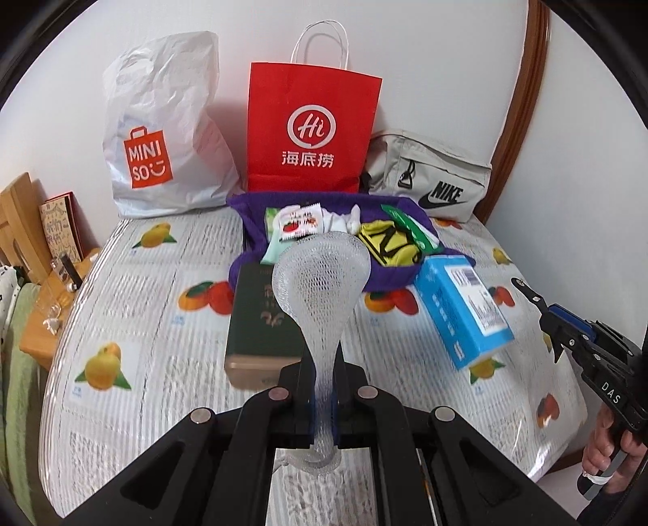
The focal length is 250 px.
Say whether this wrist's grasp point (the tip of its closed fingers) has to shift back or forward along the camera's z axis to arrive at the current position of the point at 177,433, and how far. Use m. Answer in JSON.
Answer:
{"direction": "back", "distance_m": 0.079}

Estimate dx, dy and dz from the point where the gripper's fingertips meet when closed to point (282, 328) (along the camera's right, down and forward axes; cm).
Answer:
(-3.3, 0.6, 8.3)

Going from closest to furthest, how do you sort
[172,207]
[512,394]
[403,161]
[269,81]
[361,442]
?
[361,442] < [512,394] < [269,81] < [172,207] < [403,161]

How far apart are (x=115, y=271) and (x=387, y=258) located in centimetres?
42.6

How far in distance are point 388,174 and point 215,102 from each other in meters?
0.405

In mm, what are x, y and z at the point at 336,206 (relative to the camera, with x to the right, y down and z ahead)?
(32, -144, 464)

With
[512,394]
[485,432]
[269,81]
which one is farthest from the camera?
[269,81]

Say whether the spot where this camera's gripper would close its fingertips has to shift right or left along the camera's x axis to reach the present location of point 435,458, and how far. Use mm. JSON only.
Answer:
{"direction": "right", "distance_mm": 32}

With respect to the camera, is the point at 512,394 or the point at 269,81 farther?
the point at 269,81

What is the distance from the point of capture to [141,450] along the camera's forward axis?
15.1 centimetres

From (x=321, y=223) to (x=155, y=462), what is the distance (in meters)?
0.327

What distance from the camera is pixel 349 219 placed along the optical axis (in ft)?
1.309

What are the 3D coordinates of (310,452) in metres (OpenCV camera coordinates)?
(-0.004, 0.076, 0.092)

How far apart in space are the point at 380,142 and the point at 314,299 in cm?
48.2

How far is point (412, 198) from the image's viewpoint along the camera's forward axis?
496mm

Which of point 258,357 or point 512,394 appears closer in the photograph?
point 258,357

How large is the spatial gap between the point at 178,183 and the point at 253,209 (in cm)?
13.9

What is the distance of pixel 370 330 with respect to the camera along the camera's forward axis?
11.87 inches

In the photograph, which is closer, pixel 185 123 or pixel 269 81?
pixel 185 123

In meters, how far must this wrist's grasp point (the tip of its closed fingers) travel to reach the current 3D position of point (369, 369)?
0.159

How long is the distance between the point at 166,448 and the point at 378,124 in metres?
0.642

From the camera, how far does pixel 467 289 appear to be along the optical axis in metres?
0.295

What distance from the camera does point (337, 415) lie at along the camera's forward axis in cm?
6.7

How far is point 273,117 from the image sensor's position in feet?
1.168

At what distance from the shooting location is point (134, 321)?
24.6 cm

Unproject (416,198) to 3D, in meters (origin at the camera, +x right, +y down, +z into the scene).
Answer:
(0.213, -0.180, 0.496)

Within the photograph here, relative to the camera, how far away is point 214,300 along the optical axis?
292mm
